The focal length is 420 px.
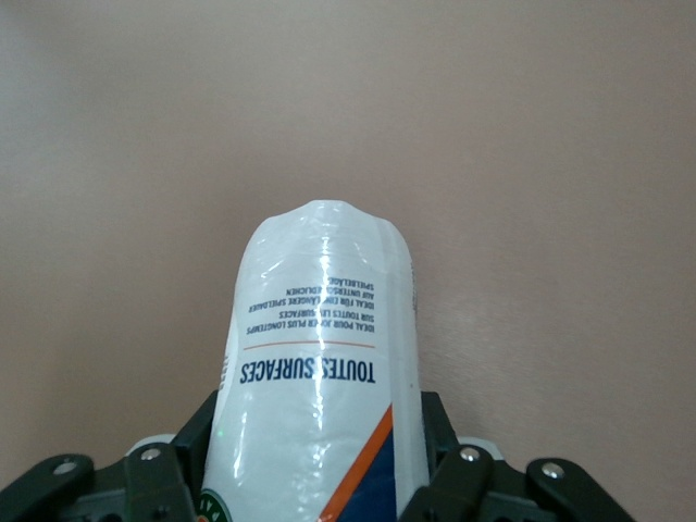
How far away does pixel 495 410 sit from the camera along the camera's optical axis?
0.178 metres

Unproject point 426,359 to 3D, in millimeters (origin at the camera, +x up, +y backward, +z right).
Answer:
(-43, -195, 35)

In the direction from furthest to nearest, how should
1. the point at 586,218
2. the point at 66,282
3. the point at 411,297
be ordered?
the point at 66,282 → the point at 586,218 → the point at 411,297

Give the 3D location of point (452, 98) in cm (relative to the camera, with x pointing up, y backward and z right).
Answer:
(12.0, -30.0, 7.3)

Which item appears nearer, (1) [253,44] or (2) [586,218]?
(2) [586,218]

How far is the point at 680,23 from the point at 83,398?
18.12 inches

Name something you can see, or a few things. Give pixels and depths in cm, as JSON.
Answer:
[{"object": "canister", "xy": [315, 369], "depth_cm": 10.9}]

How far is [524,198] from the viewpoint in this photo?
9.42 inches

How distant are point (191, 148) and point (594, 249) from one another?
0.277 metres

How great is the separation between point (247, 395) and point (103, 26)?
537mm

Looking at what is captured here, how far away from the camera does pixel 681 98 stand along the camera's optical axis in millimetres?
265

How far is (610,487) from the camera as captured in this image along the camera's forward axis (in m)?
0.156

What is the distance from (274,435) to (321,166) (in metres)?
0.209

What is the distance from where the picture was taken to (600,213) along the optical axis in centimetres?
22.5

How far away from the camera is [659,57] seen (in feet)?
0.954

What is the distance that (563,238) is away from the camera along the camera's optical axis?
0.722 feet

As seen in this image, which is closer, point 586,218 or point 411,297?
point 411,297

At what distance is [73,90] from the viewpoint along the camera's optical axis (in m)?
0.399
